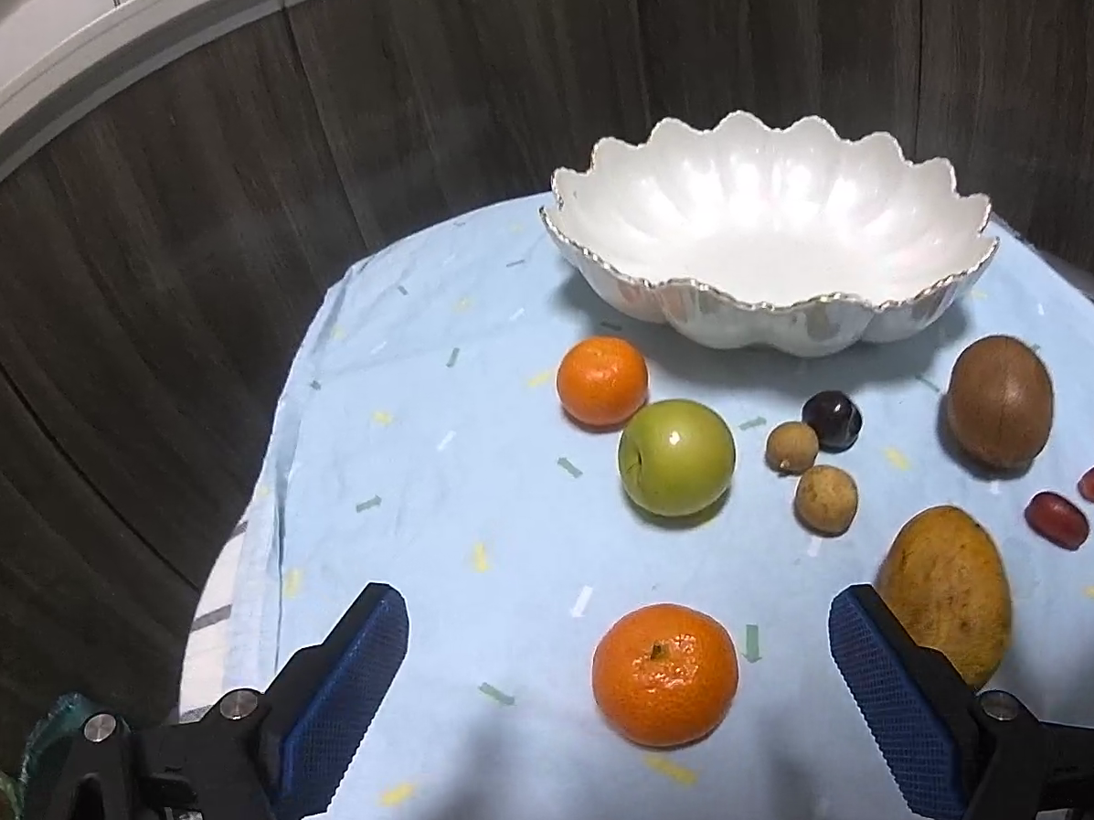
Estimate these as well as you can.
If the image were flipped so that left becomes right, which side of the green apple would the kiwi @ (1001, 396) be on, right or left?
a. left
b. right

a

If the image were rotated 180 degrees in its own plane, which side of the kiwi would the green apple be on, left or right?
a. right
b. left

a

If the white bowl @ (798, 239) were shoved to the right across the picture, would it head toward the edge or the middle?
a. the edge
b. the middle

a

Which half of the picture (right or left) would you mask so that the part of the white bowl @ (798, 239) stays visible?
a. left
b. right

a

